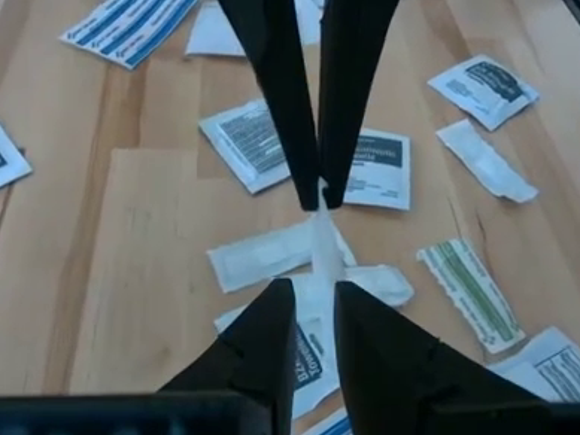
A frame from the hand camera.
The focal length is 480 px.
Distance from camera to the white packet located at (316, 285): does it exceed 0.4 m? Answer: no
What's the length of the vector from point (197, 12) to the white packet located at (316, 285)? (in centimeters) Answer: Around 21.0 cm, point to point.
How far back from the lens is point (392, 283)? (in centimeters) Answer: Approximately 21.3 cm.
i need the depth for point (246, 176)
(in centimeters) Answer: The depth is 24.2 cm.
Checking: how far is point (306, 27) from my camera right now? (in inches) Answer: Somewhere near 12.6 in.
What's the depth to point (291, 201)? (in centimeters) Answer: It's 23.6 cm away.
